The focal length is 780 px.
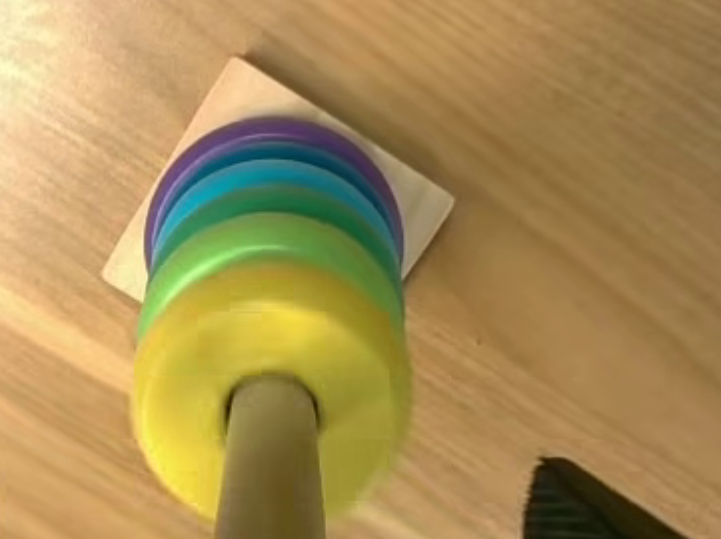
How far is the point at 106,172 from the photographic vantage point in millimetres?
253

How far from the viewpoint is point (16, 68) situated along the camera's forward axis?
0.240 metres

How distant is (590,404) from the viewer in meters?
0.295

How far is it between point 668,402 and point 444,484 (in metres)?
0.085

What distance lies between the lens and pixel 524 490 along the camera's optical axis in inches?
11.94

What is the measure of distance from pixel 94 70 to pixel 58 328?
3.65 inches

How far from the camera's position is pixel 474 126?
261 millimetres

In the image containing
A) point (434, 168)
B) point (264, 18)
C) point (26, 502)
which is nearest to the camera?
point (264, 18)

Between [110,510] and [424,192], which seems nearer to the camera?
[424,192]

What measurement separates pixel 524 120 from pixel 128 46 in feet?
0.432

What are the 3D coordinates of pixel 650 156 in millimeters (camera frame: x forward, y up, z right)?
(269, 38, 95)

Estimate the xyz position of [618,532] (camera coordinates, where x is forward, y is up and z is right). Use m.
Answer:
(0.077, -0.024, 0.023)

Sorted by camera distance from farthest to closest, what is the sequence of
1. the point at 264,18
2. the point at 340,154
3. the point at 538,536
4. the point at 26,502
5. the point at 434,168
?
1. the point at 26,502
2. the point at 434,168
3. the point at 264,18
4. the point at 340,154
5. the point at 538,536

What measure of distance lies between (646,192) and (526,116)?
0.049 metres

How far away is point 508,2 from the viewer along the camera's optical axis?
25.0cm

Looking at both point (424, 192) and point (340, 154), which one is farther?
point (424, 192)

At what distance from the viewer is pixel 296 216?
0.533 ft

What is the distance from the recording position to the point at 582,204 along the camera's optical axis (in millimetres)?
272

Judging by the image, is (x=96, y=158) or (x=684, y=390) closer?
(x=96, y=158)

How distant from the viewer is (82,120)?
247 millimetres

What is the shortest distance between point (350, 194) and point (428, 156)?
8.0 centimetres

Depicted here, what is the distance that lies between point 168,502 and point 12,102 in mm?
158

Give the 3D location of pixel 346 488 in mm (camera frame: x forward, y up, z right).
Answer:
(137, -37, -3)
